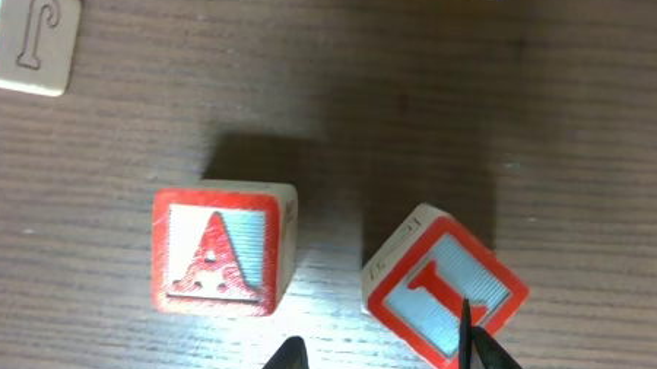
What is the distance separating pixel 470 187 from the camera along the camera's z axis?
5.48 inches

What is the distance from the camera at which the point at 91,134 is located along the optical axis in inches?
5.75

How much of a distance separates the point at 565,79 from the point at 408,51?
48mm

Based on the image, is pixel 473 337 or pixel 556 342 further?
pixel 556 342

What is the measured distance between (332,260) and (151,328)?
0.196 feet

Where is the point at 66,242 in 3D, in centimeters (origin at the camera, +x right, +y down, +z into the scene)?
(-7.8, 1.8, 14.9)

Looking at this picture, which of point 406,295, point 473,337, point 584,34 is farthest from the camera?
point 584,34

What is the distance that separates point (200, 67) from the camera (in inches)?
5.61

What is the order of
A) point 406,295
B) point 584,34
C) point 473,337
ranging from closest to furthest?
point 473,337 → point 406,295 → point 584,34

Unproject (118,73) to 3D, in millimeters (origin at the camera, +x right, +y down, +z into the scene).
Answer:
(-60, -32, 144)

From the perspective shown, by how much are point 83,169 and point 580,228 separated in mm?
150

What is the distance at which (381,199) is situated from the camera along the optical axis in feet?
0.464

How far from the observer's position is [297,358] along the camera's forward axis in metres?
0.084

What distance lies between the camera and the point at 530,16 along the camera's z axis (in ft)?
0.441

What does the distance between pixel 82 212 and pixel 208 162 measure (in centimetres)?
4.1

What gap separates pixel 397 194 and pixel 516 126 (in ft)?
0.134

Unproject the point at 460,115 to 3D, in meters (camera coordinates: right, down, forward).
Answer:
(0.039, -0.020, 0.138)

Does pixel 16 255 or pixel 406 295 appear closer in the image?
pixel 406 295

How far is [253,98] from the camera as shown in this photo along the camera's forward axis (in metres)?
0.142

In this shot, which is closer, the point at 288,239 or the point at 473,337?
the point at 473,337

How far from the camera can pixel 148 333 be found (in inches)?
5.87

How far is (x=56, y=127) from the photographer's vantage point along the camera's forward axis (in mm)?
147

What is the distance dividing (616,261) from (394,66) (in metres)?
0.091
